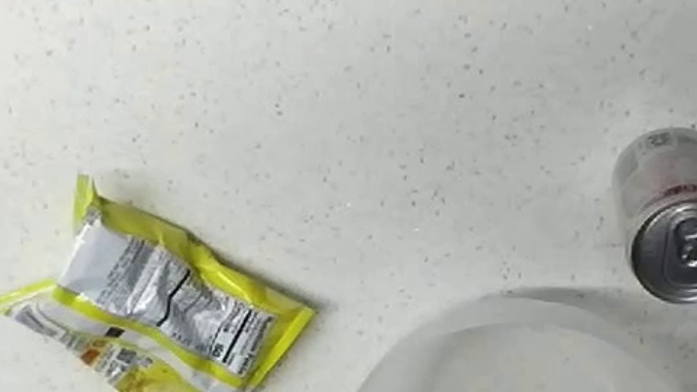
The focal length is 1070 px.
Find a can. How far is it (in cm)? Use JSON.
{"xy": [675, 201], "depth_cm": 48.1}
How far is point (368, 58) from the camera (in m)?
0.57
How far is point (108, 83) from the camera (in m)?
0.60
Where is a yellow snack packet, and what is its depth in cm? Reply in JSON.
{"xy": [179, 327], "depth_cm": 60.9}
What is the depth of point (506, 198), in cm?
59.2
